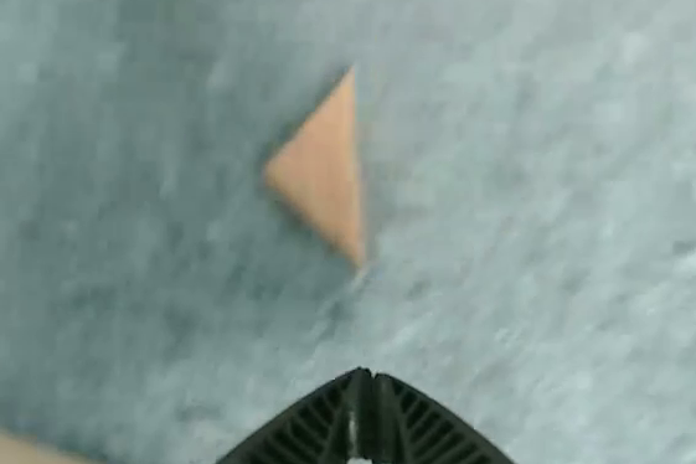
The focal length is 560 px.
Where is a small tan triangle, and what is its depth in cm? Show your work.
Position in the image: (323, 174)
Endpoints: (264, 174), (360, 167)
Apparent size = sqrt((360 - 264)^2 + (174 - 167)^2) = 96 px
True size: about 2.6 cm
Distance = focal length * true size / apparent size = 560 * 2.6 / 96 = 15.2 cm
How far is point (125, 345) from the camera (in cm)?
15.1
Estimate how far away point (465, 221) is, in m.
0.156
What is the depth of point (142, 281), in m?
0.151
